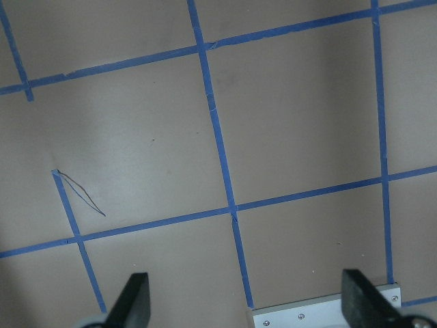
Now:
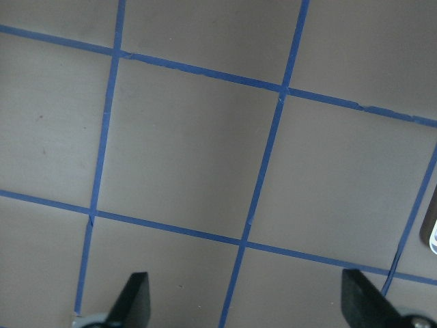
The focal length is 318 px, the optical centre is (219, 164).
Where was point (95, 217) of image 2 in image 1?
[237, 212]
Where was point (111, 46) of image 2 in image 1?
[194, 43]
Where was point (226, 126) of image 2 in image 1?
[330, 72]
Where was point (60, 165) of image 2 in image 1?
[187, 178]
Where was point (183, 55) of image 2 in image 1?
[265, 21]
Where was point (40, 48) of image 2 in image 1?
[129, 75]
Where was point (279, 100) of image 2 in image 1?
[374, 23]
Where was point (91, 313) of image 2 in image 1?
[264, 303]
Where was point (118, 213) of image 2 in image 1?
[256, 200]
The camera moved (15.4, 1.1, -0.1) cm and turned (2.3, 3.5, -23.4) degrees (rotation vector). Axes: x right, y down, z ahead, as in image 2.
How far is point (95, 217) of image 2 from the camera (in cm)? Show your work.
Match in image 1: (237, 212)
Lens distortion: small
Corrected for the turn = (237, 212) rotated by (-2.3, -3.5, 23.4) degrees = (195, 224)
Disparity in x = 195 − 95 = 100 px
Pixels from centre = 195 − 219 = -24 px
Depth = (focal length × move right − pixels from centre × move ahead) / disparity = (318 × 15.4 − (-24) × (-0.1)) / 100 = (4897.2 − 2.4) / 100 = 4894.8 / 100 = 48.9 cm
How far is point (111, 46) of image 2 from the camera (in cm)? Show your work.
Match in image 1: (194, 43)
Lens distortion: small
Corrected for the turn = (194, 43) rotated by (-2.3, -3.5, 23.4) degrees = (222, 53)
Disparity in x = 222 − 111 = 111 px
Pixels from centre = 222 − 219 = 3 px
Depth = (focal length × move right − pixels from centre × move ahead) / disparity = (318 × 15.4 − 3 × (-0.1)) / 111 = (4897.2 − (-0.3)) / 111 = 4897.5 / 111 = 44.1 cm
